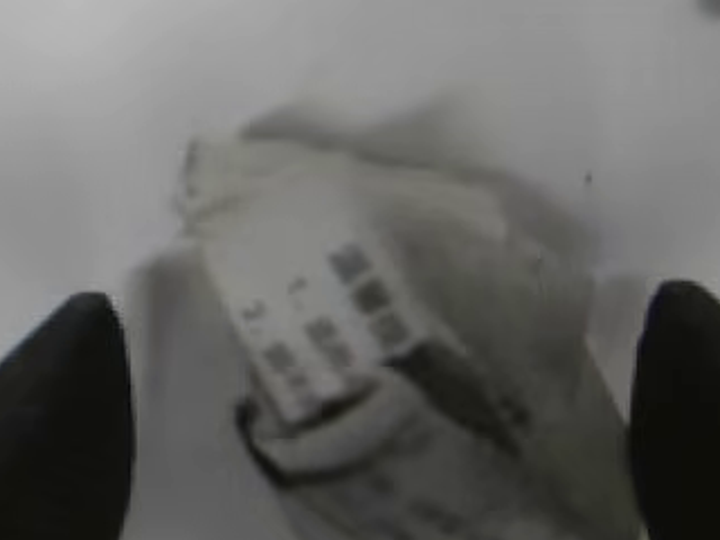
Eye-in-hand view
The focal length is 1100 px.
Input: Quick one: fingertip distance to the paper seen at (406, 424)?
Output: Estimated at 14 mm.
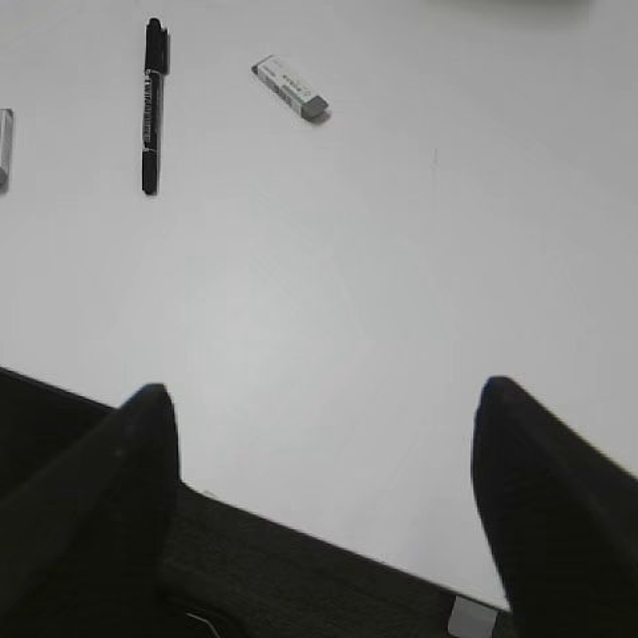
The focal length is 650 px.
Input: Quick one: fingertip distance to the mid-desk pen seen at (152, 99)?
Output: Estimated at 354 mm.
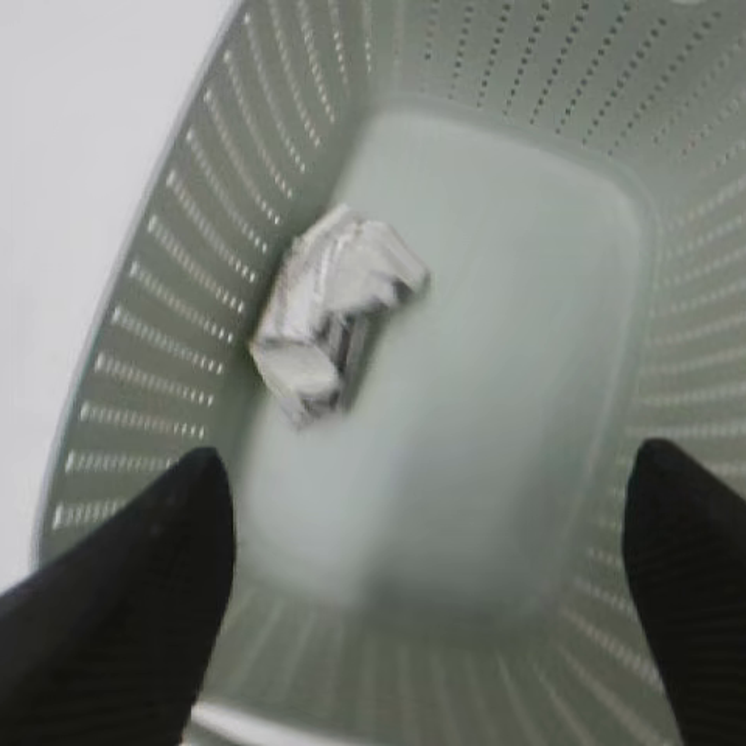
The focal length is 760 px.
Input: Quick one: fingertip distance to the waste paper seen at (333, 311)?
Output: Estimated at 134 mm.
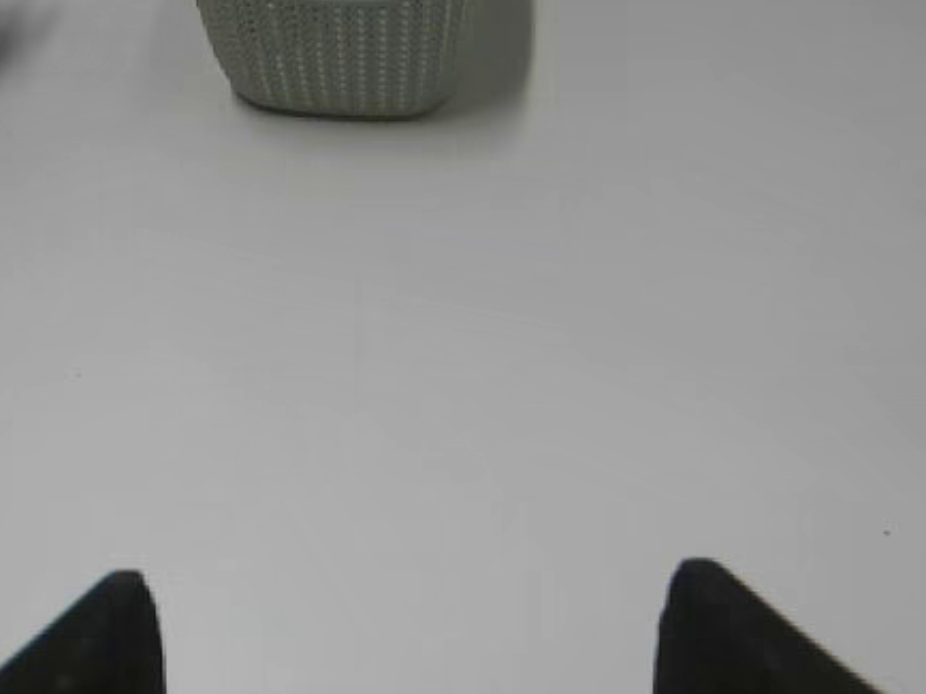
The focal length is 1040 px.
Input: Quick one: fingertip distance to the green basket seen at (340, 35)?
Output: Estimated at 431 mm.
